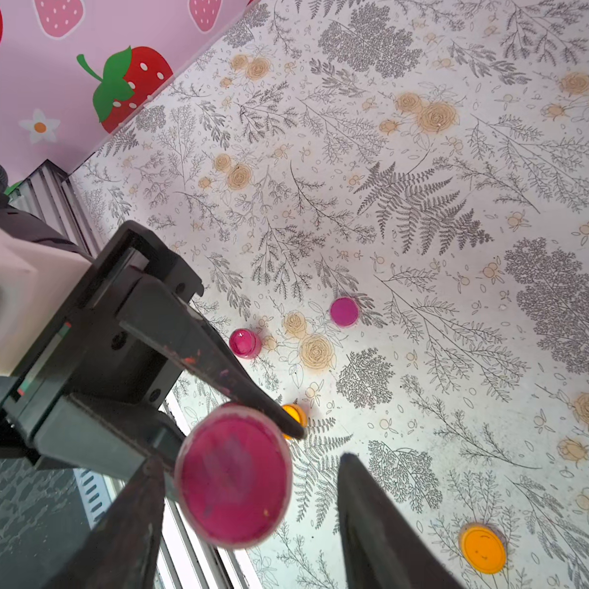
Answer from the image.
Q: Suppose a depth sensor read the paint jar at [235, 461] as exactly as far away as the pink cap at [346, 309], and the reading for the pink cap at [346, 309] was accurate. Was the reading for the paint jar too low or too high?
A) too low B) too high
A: B
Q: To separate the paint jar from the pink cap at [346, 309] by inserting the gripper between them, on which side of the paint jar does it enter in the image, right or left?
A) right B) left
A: A
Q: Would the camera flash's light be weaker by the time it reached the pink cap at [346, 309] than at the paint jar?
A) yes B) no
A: A
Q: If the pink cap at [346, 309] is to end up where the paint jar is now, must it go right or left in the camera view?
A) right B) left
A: B
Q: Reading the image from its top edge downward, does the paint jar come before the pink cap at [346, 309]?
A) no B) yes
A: A
